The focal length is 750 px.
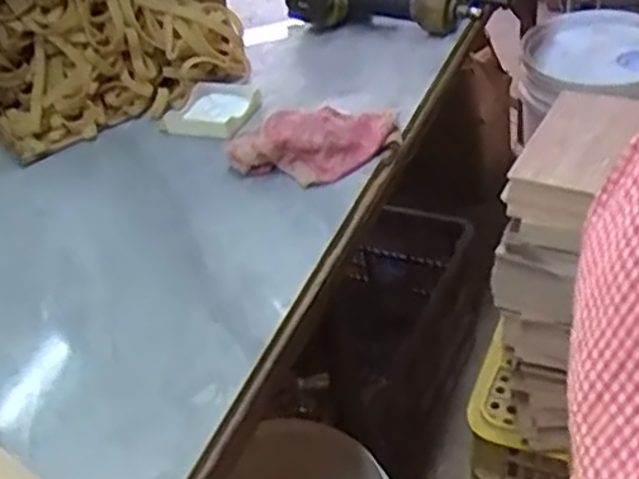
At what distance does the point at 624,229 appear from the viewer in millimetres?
230

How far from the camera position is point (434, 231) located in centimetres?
136.1

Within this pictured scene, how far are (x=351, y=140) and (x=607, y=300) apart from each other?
43.7 cm

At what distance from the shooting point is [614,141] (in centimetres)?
68.7

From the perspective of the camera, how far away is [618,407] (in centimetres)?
22.0

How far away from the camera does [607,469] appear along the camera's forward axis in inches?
8.55

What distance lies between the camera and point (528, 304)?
29.11 inches

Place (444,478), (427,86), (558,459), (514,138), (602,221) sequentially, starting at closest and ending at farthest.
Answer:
(602,221) < (427,86) < (558,459) < (444,478) < (514,138)

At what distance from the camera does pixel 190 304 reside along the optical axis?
0.54m

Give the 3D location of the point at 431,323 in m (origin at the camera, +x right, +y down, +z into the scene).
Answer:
(0.179, 0.134, 1.186)

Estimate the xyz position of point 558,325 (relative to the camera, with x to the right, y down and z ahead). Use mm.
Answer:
(236, 85, 729)

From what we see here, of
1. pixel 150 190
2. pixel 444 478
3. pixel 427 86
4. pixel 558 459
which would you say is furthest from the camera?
pixel 444 478

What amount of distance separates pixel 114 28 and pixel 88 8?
3.9cm

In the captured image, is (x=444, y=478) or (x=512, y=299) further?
(x=444, y=478)

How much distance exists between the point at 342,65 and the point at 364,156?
0.20m

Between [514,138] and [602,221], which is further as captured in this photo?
[514,138]

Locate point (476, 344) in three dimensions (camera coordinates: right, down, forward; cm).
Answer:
(27.9, 18.7, 132.6)

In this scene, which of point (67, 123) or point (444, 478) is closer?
point (67, 123)

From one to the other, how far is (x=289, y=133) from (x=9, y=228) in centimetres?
24.2

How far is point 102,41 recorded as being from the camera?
76.3 centimetres

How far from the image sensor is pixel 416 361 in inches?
46.43

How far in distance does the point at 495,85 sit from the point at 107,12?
1033mm

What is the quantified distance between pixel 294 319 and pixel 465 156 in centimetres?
99.7
